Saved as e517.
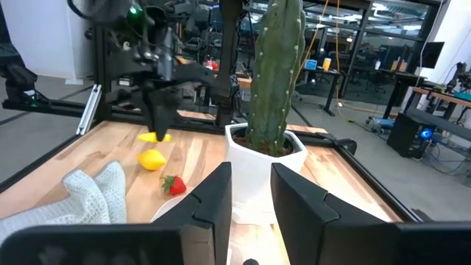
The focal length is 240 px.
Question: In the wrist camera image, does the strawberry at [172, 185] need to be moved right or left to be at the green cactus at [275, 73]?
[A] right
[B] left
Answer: A

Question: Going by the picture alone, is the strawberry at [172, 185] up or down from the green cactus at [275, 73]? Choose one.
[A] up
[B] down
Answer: B

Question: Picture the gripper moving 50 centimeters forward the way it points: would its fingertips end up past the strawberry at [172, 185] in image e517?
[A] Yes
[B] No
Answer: A

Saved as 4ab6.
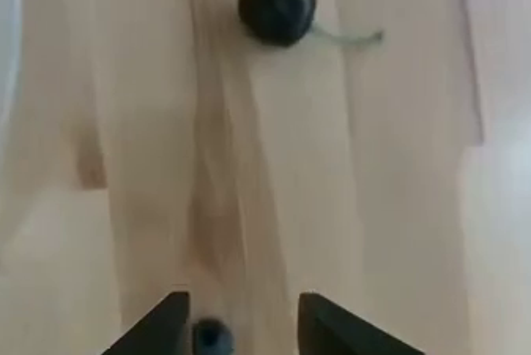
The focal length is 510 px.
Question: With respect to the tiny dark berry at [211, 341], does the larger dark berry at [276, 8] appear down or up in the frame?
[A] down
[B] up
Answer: B

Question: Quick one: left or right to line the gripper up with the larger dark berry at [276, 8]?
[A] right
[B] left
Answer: A

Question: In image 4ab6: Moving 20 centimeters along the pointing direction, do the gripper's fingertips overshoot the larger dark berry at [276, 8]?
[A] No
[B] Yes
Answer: B

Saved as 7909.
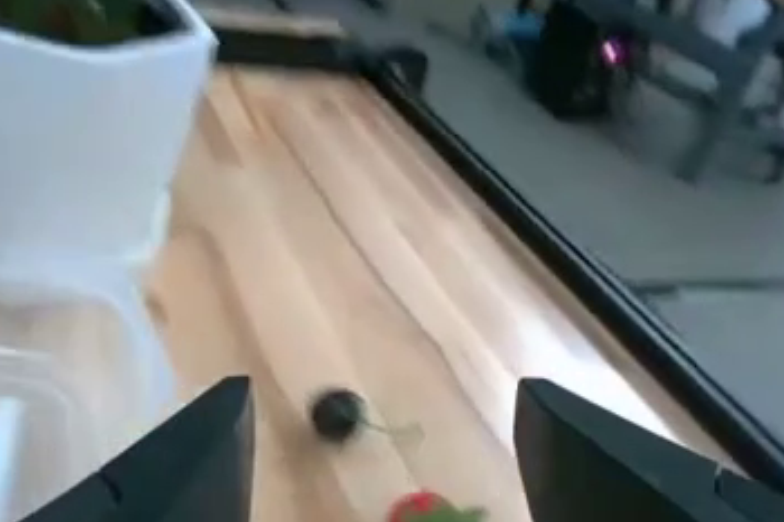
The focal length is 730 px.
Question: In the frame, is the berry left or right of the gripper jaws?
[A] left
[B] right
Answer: A

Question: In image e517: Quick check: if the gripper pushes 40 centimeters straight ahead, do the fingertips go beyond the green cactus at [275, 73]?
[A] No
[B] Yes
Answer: B

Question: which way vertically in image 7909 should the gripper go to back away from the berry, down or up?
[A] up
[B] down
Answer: A

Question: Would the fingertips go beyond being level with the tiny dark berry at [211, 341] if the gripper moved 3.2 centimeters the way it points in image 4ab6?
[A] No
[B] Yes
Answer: A

